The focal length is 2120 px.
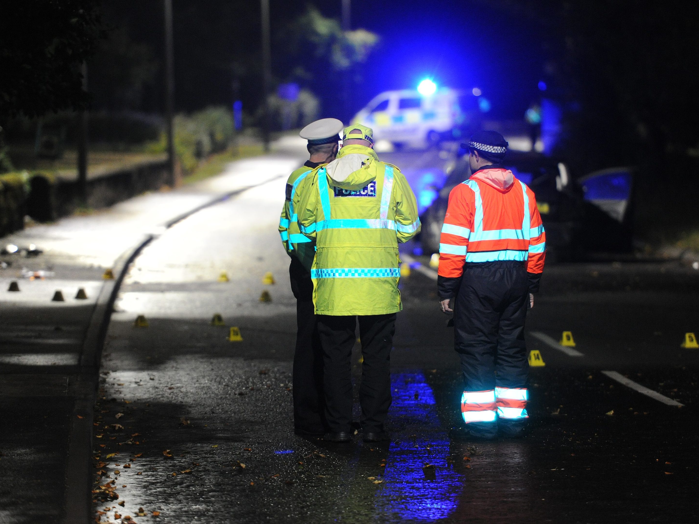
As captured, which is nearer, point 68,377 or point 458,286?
point 458,286

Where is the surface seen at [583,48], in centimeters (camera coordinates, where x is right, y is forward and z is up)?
(567, 5132, 518)

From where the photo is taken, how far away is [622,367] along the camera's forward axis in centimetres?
1752

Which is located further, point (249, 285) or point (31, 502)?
point (249, 285)

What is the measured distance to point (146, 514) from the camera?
1008 centimetres

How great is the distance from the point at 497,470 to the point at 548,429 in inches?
71.5

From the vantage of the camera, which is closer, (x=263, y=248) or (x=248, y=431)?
(x=248, y=431)

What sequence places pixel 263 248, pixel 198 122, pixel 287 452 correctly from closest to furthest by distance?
pixel 287 452, pixel 263 248, pixel 198 122

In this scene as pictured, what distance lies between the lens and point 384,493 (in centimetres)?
1073

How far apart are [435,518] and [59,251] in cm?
2247

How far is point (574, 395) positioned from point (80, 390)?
3.60 m

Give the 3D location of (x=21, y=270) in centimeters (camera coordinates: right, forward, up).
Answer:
(-424, 2740, -11)

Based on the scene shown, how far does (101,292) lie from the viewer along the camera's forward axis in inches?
938

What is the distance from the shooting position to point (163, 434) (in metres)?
13.1

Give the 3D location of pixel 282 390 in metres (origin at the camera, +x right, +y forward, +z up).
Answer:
(-0.50, 15.68, -0.95)

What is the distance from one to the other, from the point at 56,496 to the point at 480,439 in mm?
3556

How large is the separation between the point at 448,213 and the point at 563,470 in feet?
6.32

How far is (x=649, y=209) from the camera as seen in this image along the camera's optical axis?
43.0m

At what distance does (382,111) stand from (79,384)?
50298 millimetres

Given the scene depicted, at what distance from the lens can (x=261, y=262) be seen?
31.9 m

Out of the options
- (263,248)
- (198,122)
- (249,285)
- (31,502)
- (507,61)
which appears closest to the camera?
(31,502)

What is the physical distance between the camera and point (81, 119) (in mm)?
43458

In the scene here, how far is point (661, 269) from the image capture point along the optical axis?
31291 mm
